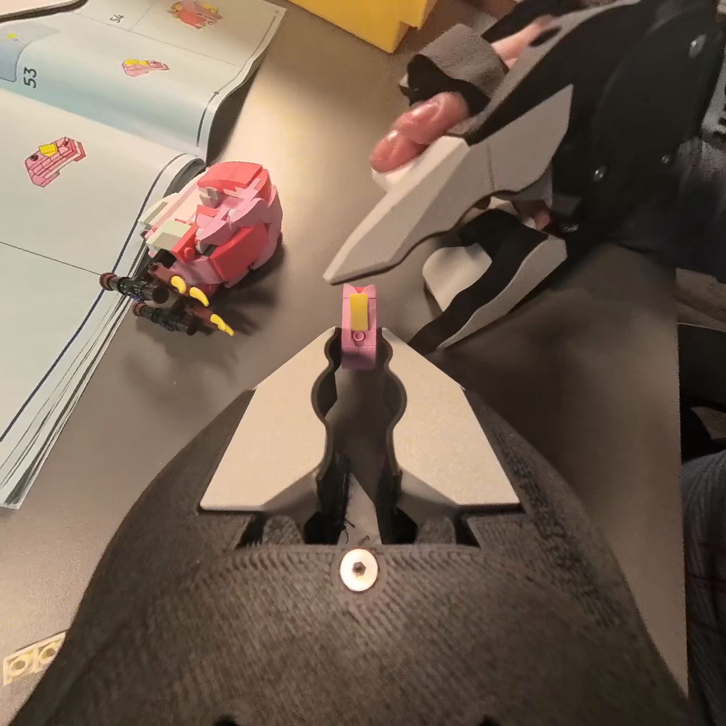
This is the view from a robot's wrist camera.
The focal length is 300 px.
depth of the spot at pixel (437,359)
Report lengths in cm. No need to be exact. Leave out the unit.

18

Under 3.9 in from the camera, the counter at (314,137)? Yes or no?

No

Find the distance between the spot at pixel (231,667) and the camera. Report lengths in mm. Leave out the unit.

40

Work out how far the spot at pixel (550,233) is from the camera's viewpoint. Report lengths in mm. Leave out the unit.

151

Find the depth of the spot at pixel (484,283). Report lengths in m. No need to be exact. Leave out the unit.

0.16

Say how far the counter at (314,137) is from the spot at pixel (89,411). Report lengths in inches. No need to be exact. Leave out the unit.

9

